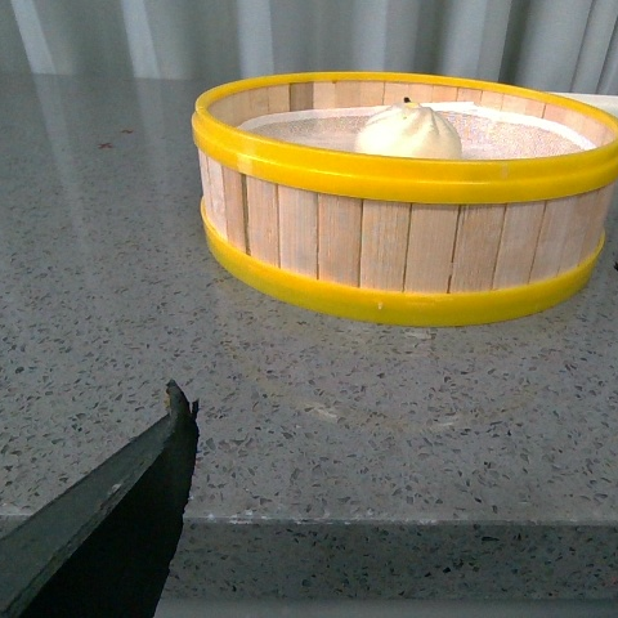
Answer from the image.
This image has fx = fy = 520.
<question>How much further along its pointing direction must the tool tip go to reach the level of the yellow-rimmed wooden steamer at column 399, row 238? (in cm)</question>
<answer>10.3 centimeters.</answer>
<question>wrist view, fingers at the white pleated bun at column 408, row 131, up or down?</question>
<answer>Up.</answer>
<question>How far across, left or right, is the white pleated bun at column 408, row 131 from the jaws? (in cm)</question>
<answer>Right by 1.6 centimeters.</answer>
<question>How far does the TCP still need to travel forward to reach the level of the white pleated bun at column 408, row 131? (in cm)</question>
<answer>19.0 centimeters.</answer>
